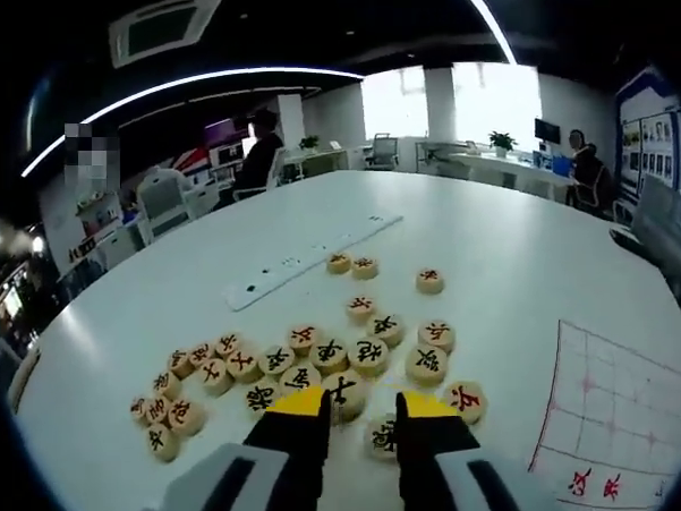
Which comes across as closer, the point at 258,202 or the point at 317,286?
the point at 317,286

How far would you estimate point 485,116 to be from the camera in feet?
10.981

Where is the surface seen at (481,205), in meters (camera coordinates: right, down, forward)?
(0.290, -0.112, 0.432)

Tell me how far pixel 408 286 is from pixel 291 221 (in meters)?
0.303

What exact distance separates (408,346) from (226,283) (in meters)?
0.235

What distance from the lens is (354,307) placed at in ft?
0.636

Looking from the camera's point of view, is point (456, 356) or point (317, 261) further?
point (317, 261)

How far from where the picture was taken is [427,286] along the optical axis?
0.694 feet

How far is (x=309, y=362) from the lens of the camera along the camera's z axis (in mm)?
157

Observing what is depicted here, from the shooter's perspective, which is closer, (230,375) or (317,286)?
(230,375)

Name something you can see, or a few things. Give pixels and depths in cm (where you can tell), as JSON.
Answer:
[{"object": "white round table", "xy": [509, 233], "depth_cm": 30.4}, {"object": "chessboard", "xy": [622, 415]}, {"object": "long white power strip", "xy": [311, 258], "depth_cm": 30.4}]

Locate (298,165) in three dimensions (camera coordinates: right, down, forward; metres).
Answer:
(-0.754, -1.603, 4.020)

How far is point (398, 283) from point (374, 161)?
14.177 feet

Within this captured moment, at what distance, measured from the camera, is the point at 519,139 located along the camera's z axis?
3.074 metres

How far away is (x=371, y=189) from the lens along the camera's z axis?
2.029 ft

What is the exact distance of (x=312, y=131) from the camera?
6.337 m

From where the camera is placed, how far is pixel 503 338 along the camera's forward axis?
146 millimetres

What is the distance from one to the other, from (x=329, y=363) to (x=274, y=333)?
6.7 centimetres
